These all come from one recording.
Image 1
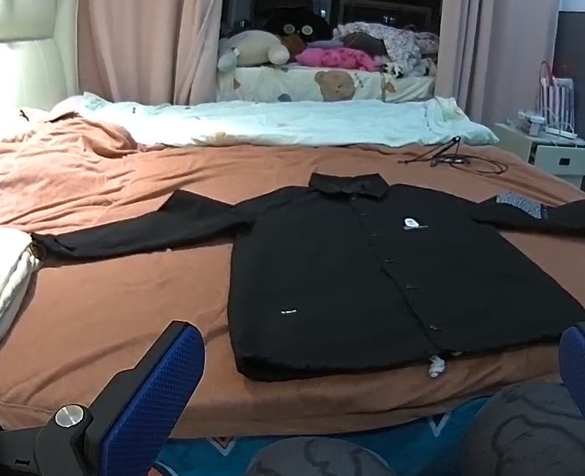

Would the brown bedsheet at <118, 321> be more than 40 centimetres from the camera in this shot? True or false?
true
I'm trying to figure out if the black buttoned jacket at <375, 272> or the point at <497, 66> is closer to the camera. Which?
the black buttoned jacket at <375, 272>
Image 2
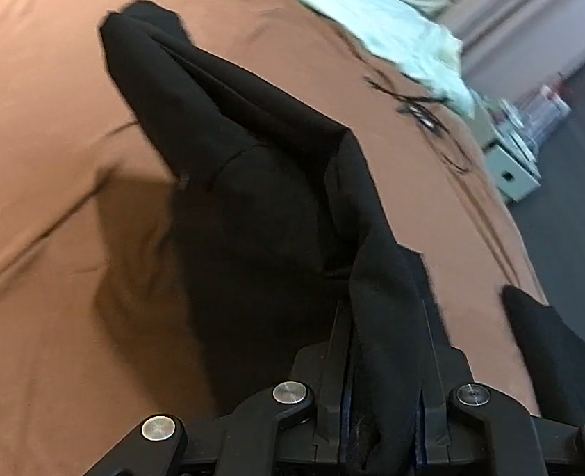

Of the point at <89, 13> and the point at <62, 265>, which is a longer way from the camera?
the point at <89, 13>
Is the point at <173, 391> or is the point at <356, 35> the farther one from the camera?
the point at <356, 35>
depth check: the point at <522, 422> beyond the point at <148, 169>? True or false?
false
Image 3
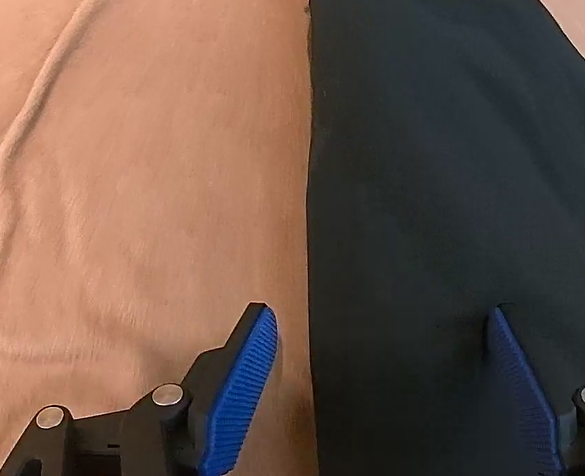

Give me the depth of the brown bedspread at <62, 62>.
12.6 centimetres
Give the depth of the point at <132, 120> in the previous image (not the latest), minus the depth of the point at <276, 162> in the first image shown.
-83.3 centimetres
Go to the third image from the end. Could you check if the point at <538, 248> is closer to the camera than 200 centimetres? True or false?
true
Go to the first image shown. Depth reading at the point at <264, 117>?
154.7 centimetres
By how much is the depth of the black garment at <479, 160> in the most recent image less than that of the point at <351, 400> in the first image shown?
31.0 centimetres
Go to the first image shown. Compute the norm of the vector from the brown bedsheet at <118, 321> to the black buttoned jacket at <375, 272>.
38.1 centimetres
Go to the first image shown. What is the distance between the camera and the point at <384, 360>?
44.6 centimetres
